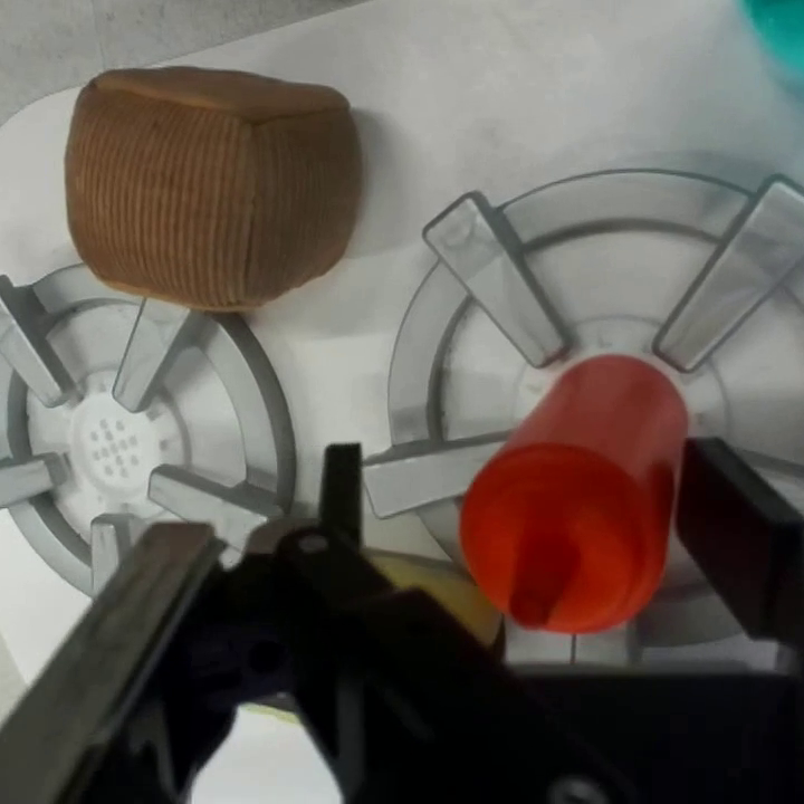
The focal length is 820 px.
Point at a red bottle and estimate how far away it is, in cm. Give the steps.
Pixel: (565, 526)
Edges: (478, 475), (671, 507)
Apparent size = sqrt((671 - 478)**2 + (507 - 475)**2) = 196 px
Real size ~ 3.5 cm
Distance from the camera = focal length * real size / apparent size = 820 * 3.5 / 196 = 14.6 cm
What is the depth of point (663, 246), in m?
0.207
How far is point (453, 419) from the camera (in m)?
0.246
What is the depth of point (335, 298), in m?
0.255
